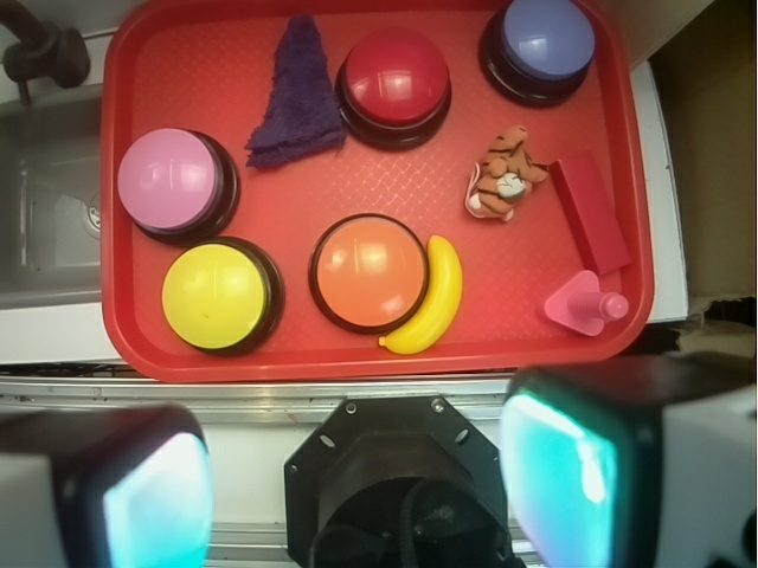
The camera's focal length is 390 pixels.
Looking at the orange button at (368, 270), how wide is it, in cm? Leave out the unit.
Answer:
8.1
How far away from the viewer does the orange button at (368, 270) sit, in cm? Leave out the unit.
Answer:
26.3
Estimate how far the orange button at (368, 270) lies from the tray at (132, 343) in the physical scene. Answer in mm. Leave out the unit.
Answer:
186
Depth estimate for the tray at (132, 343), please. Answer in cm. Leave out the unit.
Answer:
28.6
